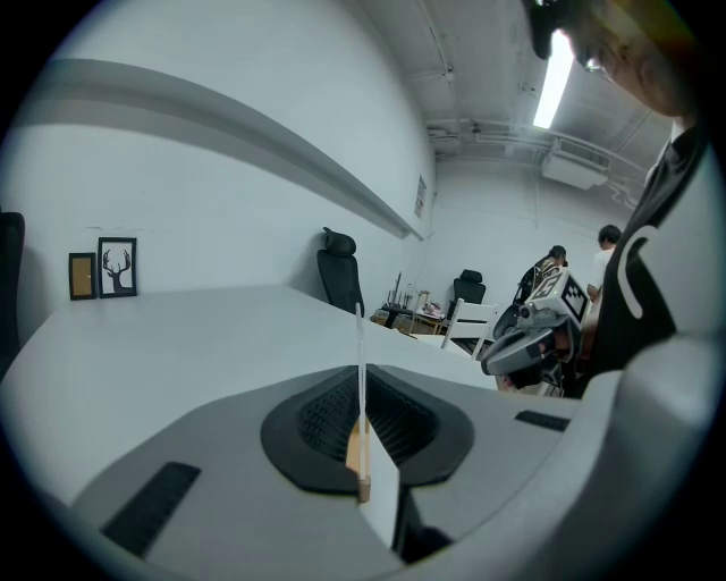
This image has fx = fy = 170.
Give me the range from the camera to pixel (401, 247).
2.19 metres
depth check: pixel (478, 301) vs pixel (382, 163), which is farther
Pixel (478, 301)
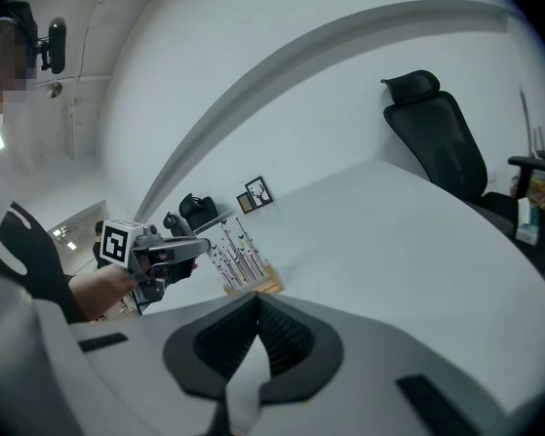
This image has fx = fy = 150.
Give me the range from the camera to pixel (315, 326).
0.06 metres
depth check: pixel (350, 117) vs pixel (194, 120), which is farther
Pixel (194, 120)
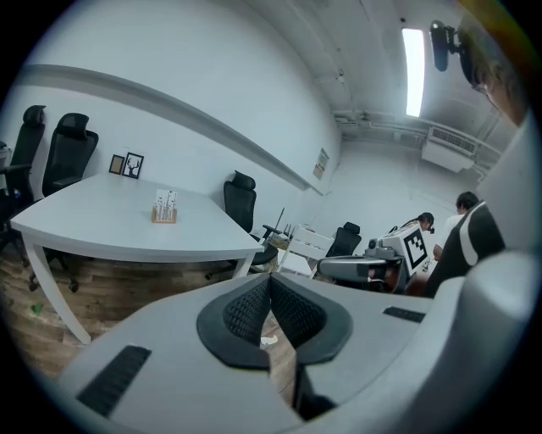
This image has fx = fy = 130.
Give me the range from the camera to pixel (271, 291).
0.10 metres
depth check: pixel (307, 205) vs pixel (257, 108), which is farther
Pixel (307, 205)
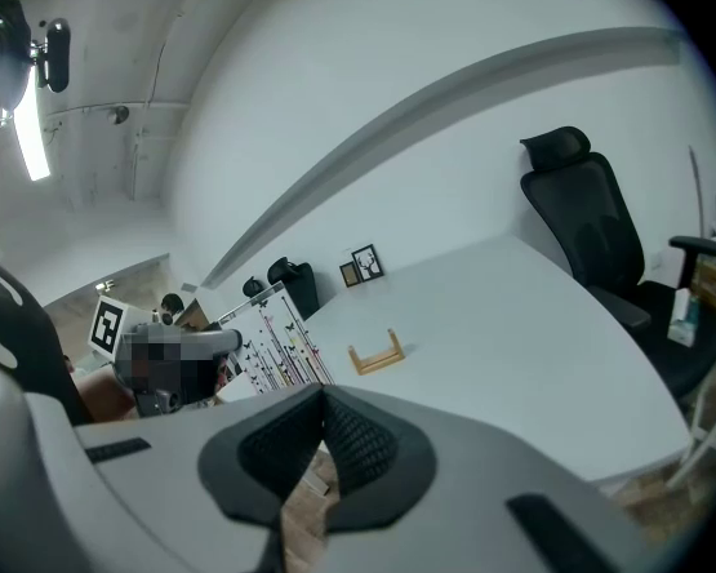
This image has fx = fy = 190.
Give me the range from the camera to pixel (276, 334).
0.20 metres
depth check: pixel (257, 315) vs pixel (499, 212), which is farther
Pixel (499, 212)
